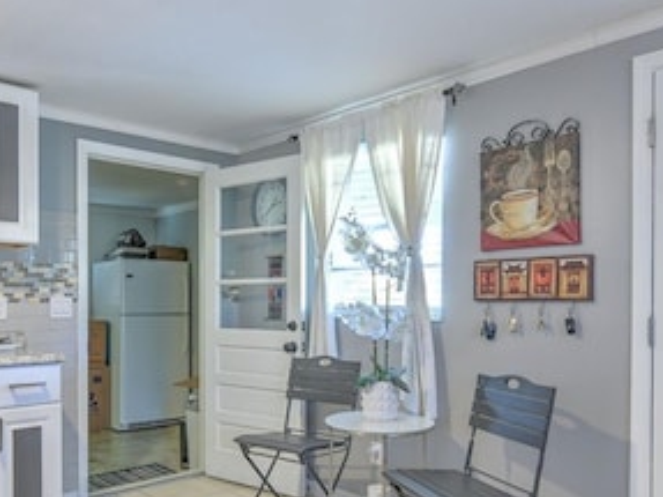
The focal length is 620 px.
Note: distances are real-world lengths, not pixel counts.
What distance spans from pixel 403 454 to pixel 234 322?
150cm

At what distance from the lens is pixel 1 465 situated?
2.66 metres

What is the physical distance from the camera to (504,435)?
97.6 inches

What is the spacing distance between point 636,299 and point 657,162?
520 millimetres

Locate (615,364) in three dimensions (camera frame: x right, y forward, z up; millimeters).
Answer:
(1134, 2453, -474)

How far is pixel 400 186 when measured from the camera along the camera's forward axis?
3177mm

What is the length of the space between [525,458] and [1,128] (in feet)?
9.55

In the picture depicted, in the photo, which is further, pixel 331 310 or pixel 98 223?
pixel 98 223

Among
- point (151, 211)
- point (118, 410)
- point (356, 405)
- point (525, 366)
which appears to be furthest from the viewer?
point (151, 211)

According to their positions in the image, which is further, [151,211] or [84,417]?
[151,211]

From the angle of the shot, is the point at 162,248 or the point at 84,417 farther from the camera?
the point at 162,248

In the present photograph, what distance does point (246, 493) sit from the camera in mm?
3705

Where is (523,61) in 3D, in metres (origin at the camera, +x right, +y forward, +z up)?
(0.84, 2.86, 0.79)

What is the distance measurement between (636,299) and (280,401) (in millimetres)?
2095

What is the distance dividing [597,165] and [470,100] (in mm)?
711

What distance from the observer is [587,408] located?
2.51 m

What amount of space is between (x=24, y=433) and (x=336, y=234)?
6.23 feet

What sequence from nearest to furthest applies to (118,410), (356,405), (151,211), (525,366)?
(525,366) → (356,405) → (118,410) → (151,211)

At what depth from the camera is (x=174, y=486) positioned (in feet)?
12.6

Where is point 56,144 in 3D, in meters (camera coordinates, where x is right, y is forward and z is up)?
(-1.59, 3.67, 0.57)

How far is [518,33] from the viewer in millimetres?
2665

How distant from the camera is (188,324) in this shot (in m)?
6.29

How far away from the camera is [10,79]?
3.15 meters
